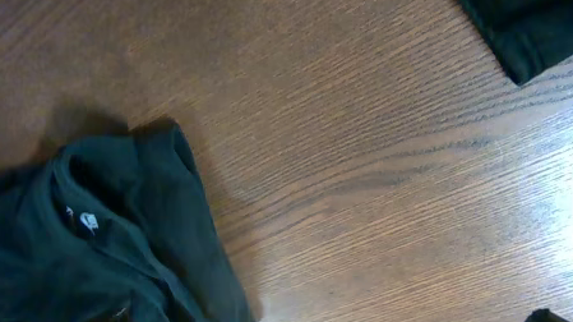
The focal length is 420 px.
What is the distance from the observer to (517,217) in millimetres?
227

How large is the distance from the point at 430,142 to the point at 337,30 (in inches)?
3.09

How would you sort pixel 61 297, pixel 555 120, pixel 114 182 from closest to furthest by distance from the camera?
pixel 555 120
pixel 114 182
pixel 61 297

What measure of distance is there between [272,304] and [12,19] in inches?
9.24

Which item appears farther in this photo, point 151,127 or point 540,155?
point 151,127

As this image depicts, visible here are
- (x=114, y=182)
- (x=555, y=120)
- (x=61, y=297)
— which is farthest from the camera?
(x=61, y=297)

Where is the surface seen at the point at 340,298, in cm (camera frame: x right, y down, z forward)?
(3.7, 9.3, 27.5)

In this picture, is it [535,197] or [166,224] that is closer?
[535,197]

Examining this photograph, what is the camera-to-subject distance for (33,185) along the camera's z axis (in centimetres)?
25.8

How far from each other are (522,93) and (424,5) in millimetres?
68

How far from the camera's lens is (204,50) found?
0.768ft

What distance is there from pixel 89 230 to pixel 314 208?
0.133 metres

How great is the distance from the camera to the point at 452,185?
0.229 m

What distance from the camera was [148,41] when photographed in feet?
0.787

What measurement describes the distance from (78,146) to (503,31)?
8.92 inches

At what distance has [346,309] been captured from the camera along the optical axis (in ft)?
0.909

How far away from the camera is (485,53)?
0.658 feet

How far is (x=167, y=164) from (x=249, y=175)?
0.048 metres

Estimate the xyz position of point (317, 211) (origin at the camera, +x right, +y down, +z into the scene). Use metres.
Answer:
(0.019, 0.031, 0.255)

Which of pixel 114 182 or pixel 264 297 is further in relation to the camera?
pixel 264 297

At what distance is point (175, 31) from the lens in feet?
0.768

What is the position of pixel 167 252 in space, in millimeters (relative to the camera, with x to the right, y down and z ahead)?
(-71, 55, 256)

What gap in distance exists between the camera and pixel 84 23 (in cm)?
24.4
